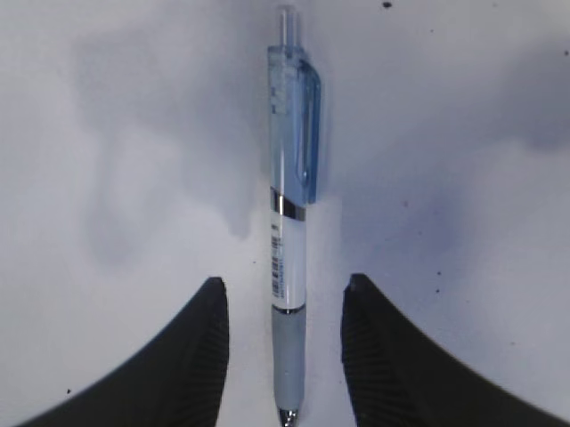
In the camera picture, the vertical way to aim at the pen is up.
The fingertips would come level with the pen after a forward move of 1.2 inches.
